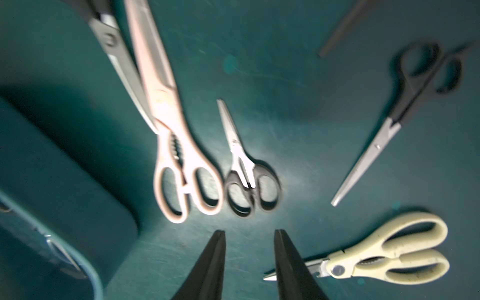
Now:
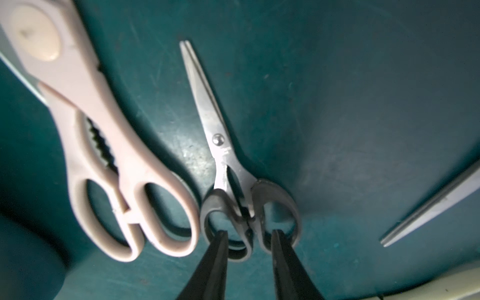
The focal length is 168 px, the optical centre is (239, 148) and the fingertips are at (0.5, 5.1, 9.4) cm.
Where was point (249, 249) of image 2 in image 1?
[252, 209]
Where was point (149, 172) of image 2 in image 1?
[201, 161]
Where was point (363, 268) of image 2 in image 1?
[326, 225]
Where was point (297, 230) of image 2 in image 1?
[280, 197]
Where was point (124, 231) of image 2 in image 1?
[180, 199]
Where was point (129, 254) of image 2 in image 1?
[180, 217]
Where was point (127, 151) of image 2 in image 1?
[191, 150]
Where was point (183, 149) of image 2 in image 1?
[216, 150]
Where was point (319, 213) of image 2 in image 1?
[291, 184]
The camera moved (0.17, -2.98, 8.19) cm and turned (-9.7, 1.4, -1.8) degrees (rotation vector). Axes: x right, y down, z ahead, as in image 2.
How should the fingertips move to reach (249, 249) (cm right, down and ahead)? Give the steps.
In image 1: (252, 209)
Lens distortion: small
Corrected for the turn = (252, 209) rotated by (9.7, -1.4, 1.8) degrees = (246, 179)
Parallax in y = 179 - 249 = -70 px
Pixels from centre = 179 - 148 = 31 px
Depth = (focal length * move down - pixels from centre * move ahead) / parallax = (168 * (-2.98) - 31 * 8.19) / (-70) = (-500.64 - 253.89) / (-70) = -754.53 / (-70) = 10.8 cm
Right of the camera ~ 0.6 cm
Down from the camera ~ 6.0 cm
Offset = (right, down, depth) - fingertips = (0.6, 6.0, 10.8) - (0.5, 5.1, 9.4) = (0.1, 0.9, 1.4) cm
Would the fingertips close on that exact spot? maybe
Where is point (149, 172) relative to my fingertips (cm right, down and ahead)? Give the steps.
In image 1: (201, 161)
Lens distortion: small
Corrected for the turn = (201, 161) rotated by (9.7, -1.4, 1.8) degrees = (197, 131)
Parallax in x = 197 - 149 = 48 px
Pixels from centre = 197 - 239 = -42 px
Depth = (focal length * move right - pixels from centre * move ahead) / parallax = (168 * 0.17 - (-42) * 8.19) / 48 = (28.56 - (-343.98)) / 48 = 372.54 / 48 = 7.8 cm
Right of the camera = (x - centre x) * depth / focal length = (149 - 239) * 7.8 / 168 = -4.2 cm
Down from the camera = (y - centre y) * depth / focal length = (172 - 148) * 7.8 / 168 = 1.1 cm
Offset = (right, down, depth) - fingertips = (-4.2, 1.1, 7.8) - (0.5, 5.1, 9.4) = (-4.7, -4.0, -1.6) cm
Would the fingertips close on that exact spot? no
